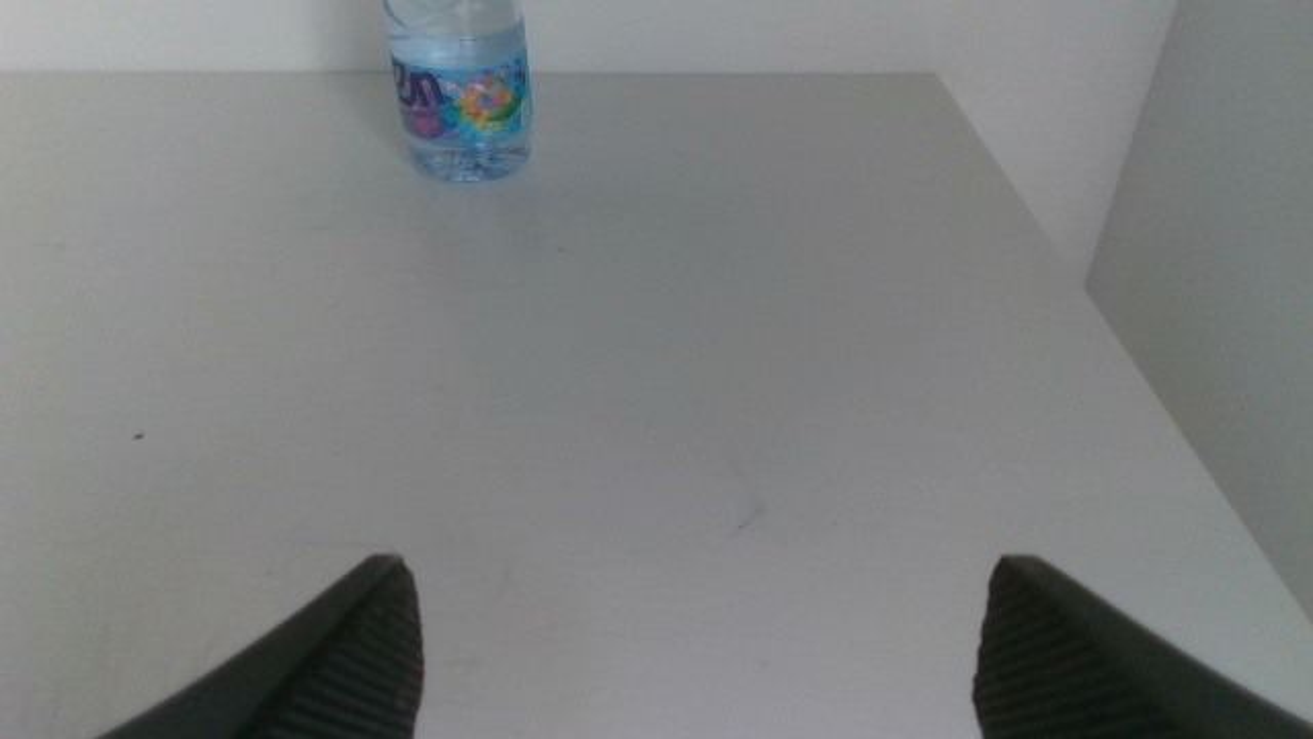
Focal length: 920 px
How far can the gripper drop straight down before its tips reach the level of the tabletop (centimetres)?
12.2 cm
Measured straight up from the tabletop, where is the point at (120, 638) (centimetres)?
0.0 cm
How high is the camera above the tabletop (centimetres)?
22.0 cm
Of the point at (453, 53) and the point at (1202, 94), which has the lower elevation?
the point at (1202, 94)
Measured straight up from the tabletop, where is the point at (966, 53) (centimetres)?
1.8 cm
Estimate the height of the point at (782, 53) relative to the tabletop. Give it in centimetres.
1.7 cm
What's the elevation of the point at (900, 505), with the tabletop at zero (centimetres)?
0.0 cm
